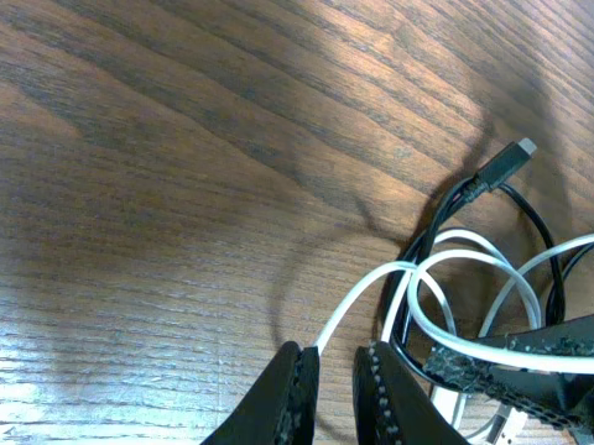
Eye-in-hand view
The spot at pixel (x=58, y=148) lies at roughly 0.116 metres from the camera.
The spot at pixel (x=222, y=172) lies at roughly 0.132 metres from the camera.
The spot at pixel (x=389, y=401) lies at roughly 0.066 metres from the camera.
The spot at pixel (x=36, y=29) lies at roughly 0.112 metres from the camera.
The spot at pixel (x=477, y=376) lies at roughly 0.148 metres from the camera.
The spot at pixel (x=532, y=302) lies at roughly 0.182 metres from the camera.
